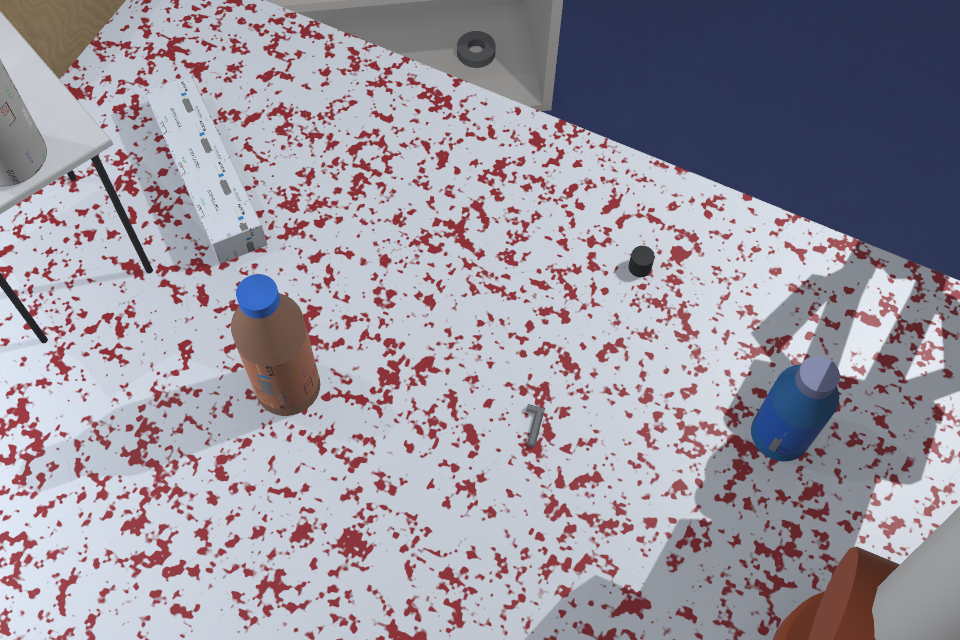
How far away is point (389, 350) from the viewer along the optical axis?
3.306ft

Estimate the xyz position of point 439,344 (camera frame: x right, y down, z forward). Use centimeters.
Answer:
(-3.5, 2.1, 101.1)

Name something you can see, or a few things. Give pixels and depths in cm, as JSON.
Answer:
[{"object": "cap", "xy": [641, 261], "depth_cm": 102.7}, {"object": "box", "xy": [206, 169], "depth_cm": 104.8}]

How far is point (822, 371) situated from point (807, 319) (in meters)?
0.164

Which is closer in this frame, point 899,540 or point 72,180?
point 899,540

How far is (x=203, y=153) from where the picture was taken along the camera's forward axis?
105.6 cm

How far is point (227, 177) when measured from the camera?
1044 millimetres

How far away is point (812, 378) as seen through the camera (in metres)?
0.868

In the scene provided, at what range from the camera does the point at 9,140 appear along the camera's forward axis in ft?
2.616

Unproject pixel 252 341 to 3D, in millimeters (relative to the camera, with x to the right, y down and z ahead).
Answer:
(-170, 16, 867)

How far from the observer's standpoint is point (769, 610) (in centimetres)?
90.9

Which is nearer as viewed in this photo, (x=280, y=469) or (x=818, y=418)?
(x=818, y=418)

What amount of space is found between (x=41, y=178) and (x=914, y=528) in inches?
28.71

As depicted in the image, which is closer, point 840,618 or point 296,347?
point 840,618

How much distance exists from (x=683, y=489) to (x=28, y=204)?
0.644m

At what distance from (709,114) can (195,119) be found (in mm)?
1266

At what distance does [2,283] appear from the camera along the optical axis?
91.2 cm

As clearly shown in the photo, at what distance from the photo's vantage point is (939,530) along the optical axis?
652 millimetres
